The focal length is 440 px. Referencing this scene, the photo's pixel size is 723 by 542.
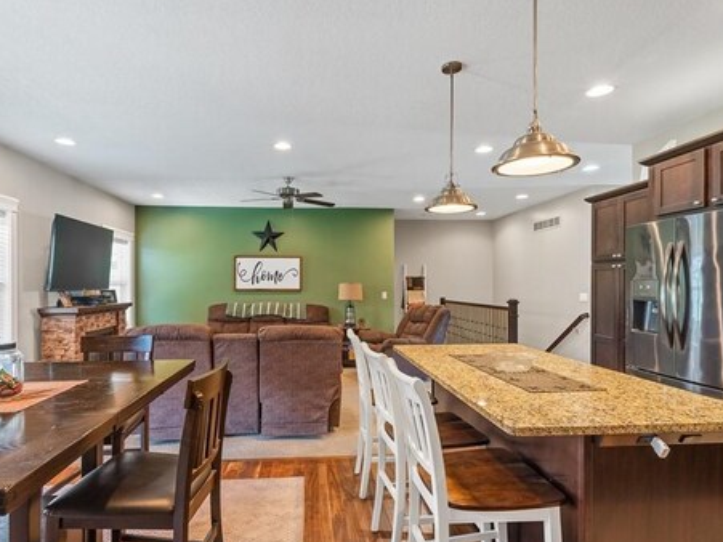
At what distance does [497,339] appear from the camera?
24.6 ft

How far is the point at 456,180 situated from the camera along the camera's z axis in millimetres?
6057

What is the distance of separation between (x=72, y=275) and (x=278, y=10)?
4190mm

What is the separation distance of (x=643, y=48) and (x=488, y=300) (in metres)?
7.54

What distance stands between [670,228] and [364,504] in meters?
2.72

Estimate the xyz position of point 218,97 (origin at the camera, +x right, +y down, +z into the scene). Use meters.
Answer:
(-1.05, -1.27, 3.23)

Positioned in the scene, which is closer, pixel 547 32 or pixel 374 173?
pixel 547 32

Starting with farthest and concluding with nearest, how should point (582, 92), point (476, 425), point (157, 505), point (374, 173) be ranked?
point (374, 173)
point (582, 92)
point (476, 425)
point (157, 505)

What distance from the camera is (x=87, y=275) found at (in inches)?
207

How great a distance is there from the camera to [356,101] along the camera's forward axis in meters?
3.39

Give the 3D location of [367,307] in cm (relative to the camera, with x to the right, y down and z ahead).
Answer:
(9, 66, 802)

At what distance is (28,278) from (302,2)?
414cm

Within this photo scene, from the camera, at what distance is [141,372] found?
216 cm

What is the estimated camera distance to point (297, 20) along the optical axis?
2330 mm

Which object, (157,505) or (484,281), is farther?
(484,281)

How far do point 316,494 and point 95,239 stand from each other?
4.48 m

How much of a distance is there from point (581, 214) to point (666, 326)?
13.6ft

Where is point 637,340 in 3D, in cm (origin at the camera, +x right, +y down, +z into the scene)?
(205, 53, 343)

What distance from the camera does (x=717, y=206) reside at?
9.95 feet

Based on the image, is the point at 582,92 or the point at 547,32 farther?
the point at 582,92

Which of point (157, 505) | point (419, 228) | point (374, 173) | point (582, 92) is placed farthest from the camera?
point (419, 228)

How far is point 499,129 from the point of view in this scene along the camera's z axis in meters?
4.07

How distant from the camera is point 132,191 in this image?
6.36 meters
